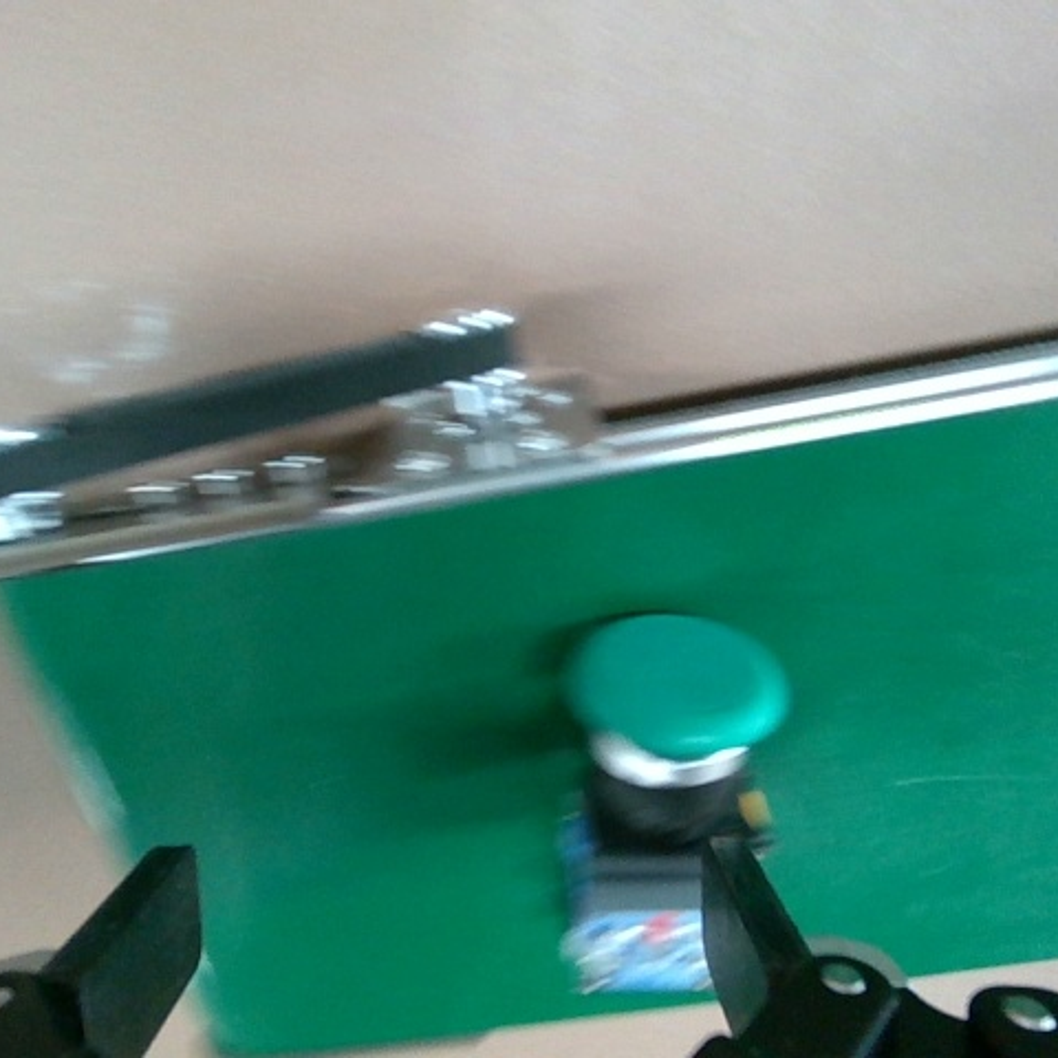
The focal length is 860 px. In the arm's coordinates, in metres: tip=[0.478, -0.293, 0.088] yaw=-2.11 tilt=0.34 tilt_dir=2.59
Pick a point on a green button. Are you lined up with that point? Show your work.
Green button: at (677, 706)
Spot straight below the gripper: (462, 768)
Offset right in the picture ≈ 0.043 m
Offset up in the picture ≈ 0.025 m
Picture right, in the arm's axes = (cos(yaw), sin(yaw)) = (cos(-2.11), sin(-2.11)) = (-0.513, -0.858)
Picture up, in the arm's axes = (-sin(yaw), cos(yaw)) = (0.858, -0.513)
Move = offset right × picture right + offset up × picture up = 0.043 × (-0.513, -0.858) + 0.025 × (0.858, -0.513) = (-0.001, -0.050) m
New position = tip + move = (0.478, -0.293) + (-0.001, -0.050) = (0.477, -0.343) m
Length of the move = √((-0.001)² + (-0.050)²) = 0.050 m
Lined up (within 0.02 m)? 0.050 ≥ 0.02, so no
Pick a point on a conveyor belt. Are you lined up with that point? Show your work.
Conveyor belt: at (351, 730)
Spot straight below the gripper: (462, 768)
Offset right in the picture ≈ -0.025 m
Offset up in the picture ≈ 0.010 m
Picture right, in the arm's axes = (cos(yaw), sin(yaw)) = (cos(-2.11), sin(-2.11)) = (-0.513, -0.858)
Picture up, in the arm's axes = (-sin(yaw), cos(yaw)) = (0.858, -0.513)
Move = offset right × picture right + offset up × picture up = -0.025 × (-0.513, -0.858) + 0.010 × (0.858, -0.513) = (0.021, 0.016) m
New position = tip + move = (0.478, -0.293) + (0.021, 0.016) = (0.499, -0.277) m
Length of the move = √(0.021² + 0.016²) = 0.026 m
Lined up (within 0.02 m)? 0.026 ≥ 0.02, so no
